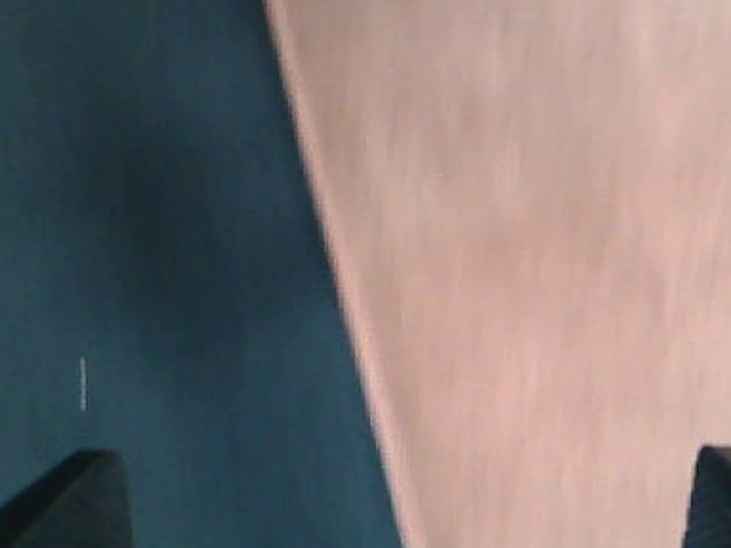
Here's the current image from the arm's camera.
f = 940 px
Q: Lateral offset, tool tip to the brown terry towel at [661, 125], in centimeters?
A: 7.4 cm right
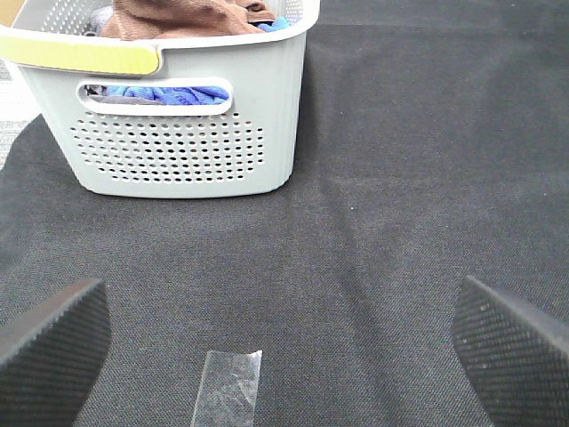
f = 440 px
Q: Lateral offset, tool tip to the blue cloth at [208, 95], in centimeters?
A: 6.4 cm left
